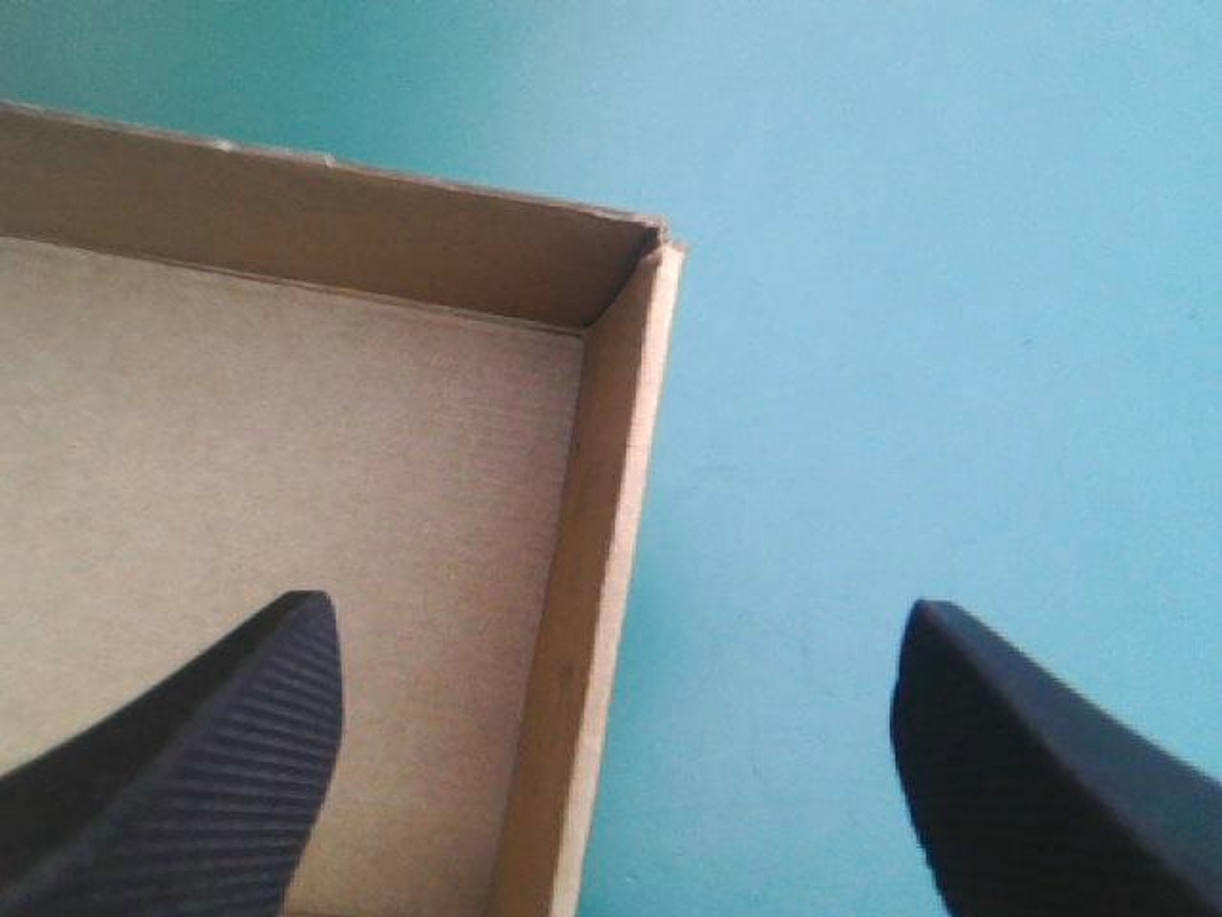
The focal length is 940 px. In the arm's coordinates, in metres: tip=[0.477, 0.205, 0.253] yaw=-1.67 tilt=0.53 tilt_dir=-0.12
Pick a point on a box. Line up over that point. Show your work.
Box: pixel (291, 371)
Where the gripper would land: (601, 612)
Gap right in the image ≈ -0.085 m
Gap up in the image ≈ 0.063 m
Image right, in the arm's axes = (cos(yaw), sin(yaw)) = (cos(-1.67), sin(-1.67)) = (-0.099, -0.995)
Image up, in the arm's axes = (-sin(yaw), cos(yaw)) = (0.995, -0.099)
Move = gap right · image right + gap up · image up = -0.085 · (-0.099, -0.995) + 0.063 · (0.995, -0.099) = (0.071, 0.078) m
Goal = tip + move = (0.477, 0.205) + (0.071, 0.078) = (0.548, 0.283) m
Length of the move = √(0.071² + 0.078²) = 0.105 m
Already lined up (within 0.02 m)? 0.105 ≥ 0.02, so no
